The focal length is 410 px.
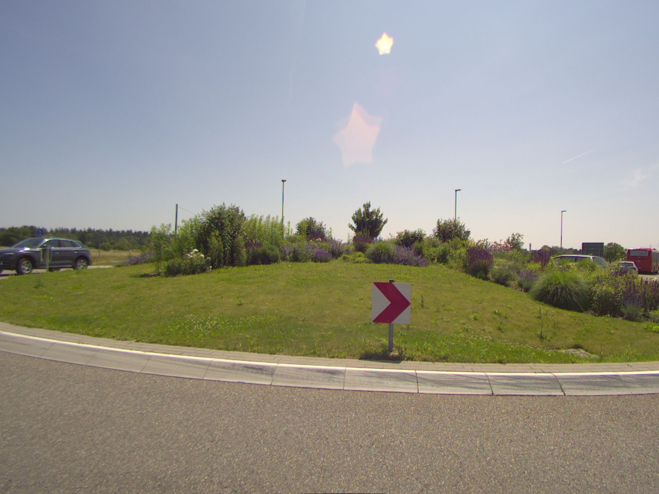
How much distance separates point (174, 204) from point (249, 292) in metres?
40.6

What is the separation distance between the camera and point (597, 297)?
8.30 meters

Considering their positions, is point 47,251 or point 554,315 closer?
point 554,315

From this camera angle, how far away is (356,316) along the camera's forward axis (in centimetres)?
693

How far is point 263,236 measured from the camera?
49.1 ft

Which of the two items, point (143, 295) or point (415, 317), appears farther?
point (143, 295)

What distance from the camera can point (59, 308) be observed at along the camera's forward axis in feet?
24.7

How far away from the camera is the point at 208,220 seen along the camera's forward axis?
12.6 meters

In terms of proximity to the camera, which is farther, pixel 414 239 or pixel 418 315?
pixel 414 239

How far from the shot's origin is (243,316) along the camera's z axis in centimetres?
665

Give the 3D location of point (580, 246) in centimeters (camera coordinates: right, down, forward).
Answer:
(4607, -6, 7250)

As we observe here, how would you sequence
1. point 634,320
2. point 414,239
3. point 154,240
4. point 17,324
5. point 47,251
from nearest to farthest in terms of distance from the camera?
point 17,324 < point 634,320 < point 154,240 < point 414,239 < point 47,251

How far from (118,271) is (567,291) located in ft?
38.8

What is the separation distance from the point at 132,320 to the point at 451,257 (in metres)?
9.61

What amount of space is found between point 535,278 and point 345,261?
521 cm

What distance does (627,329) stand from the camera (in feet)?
22.4

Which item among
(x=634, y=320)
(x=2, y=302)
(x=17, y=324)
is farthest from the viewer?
(x=2, y=302)

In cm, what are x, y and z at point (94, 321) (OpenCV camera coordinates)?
(-350, 107, 622)

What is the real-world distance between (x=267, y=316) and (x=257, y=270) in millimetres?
3896

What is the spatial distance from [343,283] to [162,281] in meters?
4.35

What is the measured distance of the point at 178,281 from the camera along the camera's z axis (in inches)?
385

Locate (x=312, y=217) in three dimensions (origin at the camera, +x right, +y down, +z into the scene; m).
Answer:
(-0.87, -1.43, 20.95)

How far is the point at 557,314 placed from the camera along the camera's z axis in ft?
25.4
